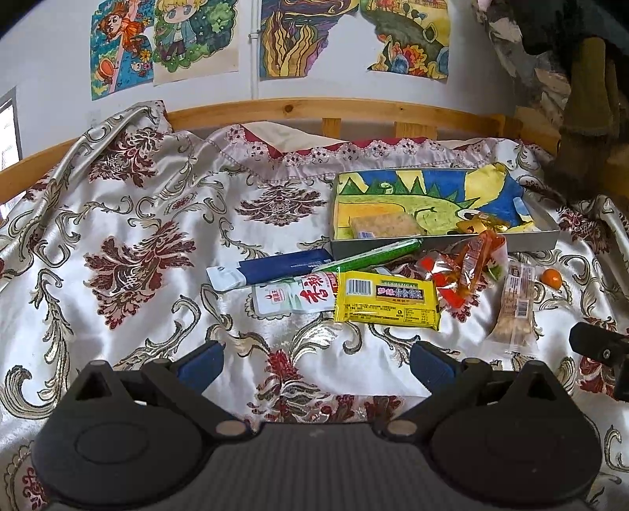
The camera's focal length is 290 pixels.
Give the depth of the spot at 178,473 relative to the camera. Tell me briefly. The estimated depth of the spot at 178,473 from the camera is 4.1cm.
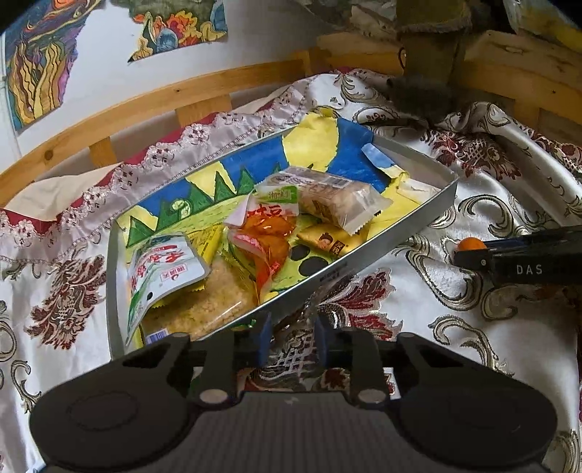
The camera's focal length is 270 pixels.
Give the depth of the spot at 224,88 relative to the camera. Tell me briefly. The estimated depth of the spot at 224,88 from the camera is 46.8cm.
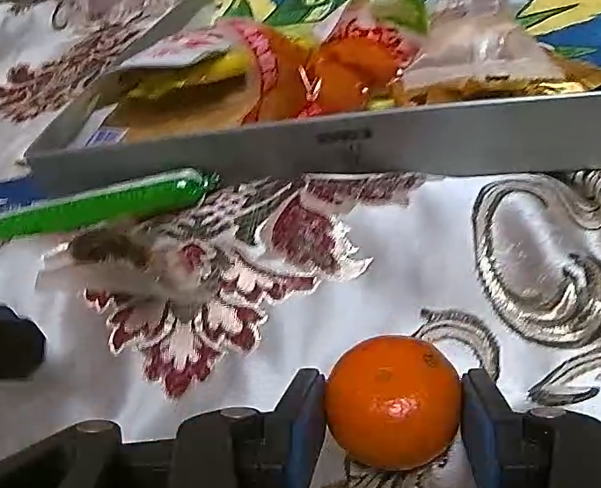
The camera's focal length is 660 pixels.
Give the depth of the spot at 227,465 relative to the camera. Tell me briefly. The estimated depth of the spot at 227,465 from the camera is 8.3cm.
